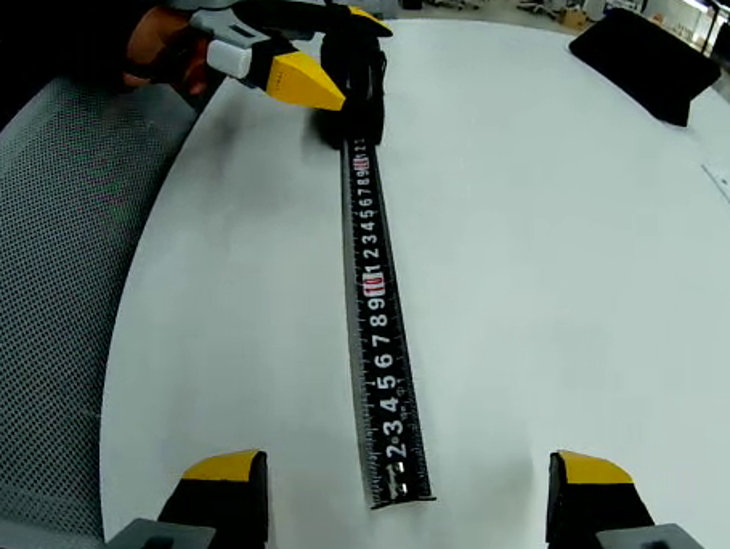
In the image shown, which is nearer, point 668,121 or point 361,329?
point 361,329

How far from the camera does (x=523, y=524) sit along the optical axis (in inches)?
4.18

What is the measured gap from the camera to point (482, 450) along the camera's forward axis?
12.8 cm

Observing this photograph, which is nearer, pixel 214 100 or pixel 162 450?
pixel 162 450

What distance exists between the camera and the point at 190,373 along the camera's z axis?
16.2cm

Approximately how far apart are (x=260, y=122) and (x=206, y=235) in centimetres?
13.5

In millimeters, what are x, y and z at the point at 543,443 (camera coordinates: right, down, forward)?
(79, 77, 125)

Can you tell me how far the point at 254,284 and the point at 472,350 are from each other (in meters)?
0.123

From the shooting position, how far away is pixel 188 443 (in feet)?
0.461

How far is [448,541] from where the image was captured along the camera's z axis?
0.107 m

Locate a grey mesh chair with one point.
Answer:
[18,313]

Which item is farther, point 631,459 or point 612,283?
point 612,283

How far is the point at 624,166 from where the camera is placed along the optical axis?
21.8cm

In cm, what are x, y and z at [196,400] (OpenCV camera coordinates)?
(-8.9, 6.3, 15.3)

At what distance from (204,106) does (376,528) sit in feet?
1.506

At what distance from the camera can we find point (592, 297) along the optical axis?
0.160 m

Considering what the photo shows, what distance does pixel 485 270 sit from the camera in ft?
0.578

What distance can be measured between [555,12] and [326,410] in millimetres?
4503
